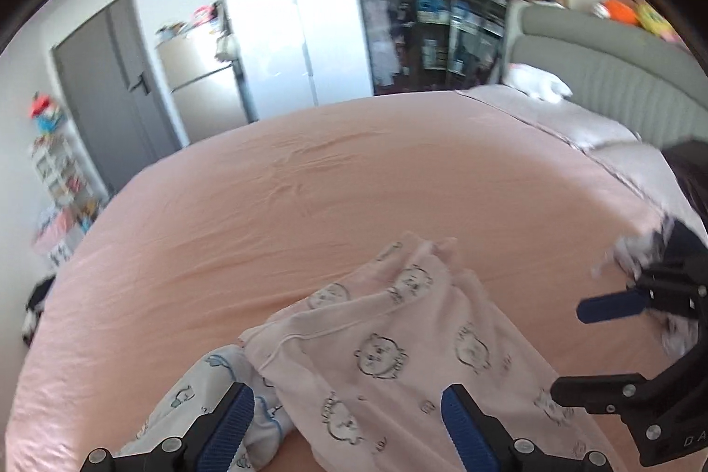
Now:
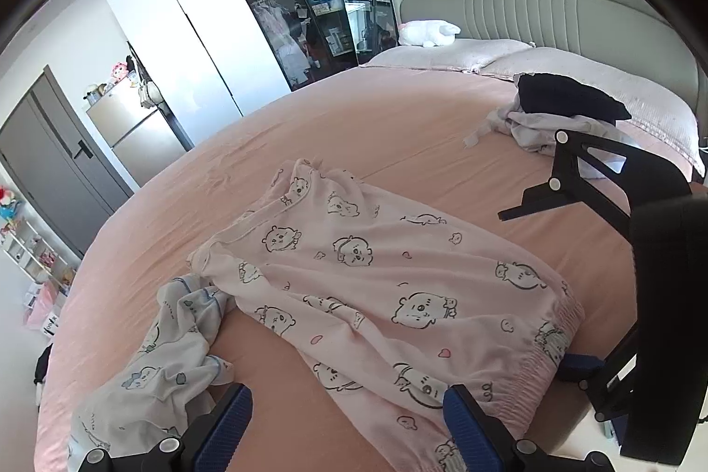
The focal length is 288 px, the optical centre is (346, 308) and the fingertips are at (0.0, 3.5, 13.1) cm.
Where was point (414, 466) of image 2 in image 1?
out of view
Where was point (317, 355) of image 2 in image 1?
out of view
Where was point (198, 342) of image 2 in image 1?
out of view
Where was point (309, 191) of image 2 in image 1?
[430, 295]
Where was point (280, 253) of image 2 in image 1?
[377, 384]
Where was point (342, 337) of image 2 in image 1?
out of view
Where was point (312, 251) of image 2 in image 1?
[419, 395]
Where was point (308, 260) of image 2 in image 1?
[413, 410]
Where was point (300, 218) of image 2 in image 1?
[409, 331]
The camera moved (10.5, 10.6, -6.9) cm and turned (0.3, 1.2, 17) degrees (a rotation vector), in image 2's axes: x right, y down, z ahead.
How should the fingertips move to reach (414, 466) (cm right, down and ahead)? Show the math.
Match in image 1: out of view, so can't triangulate
Estimated depth ≈ 13.4 cm
Right of the camera ≈ 3.6 cm
Down from the camera ≈ 8.4 cm
From the fingertips = (right, down, depth) − fingertips = (3.6, 8.4, 13.4) − (0.0, 3.5, 13.1) = (3.6, 4.9, 0.3) cm
Would closing now pinch that exact spot? no
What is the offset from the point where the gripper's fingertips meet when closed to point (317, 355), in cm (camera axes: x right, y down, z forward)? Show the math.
Match in image 1: out of view, so can't triangulate
Estimated depth ≈ 20.0 cm
Right of the camera = (x − centre x) × depth ÷ focal length = (317 − 346) × 20.0 ÷ 288 = -2.0 cm
Down from the camera = (y − centre y) × depth ÷ focal length = (355 − 308) × 20.0 ÷ 288 = 3.3 cm
From the fingertips = (right, down, depth) − fingertips = (-2.0, 3.3, 20.0) − (0.0, 3.5, 13.1) = (-2.0, -0.2, 6.9) cm
Would closing now pinch that exact spot? no
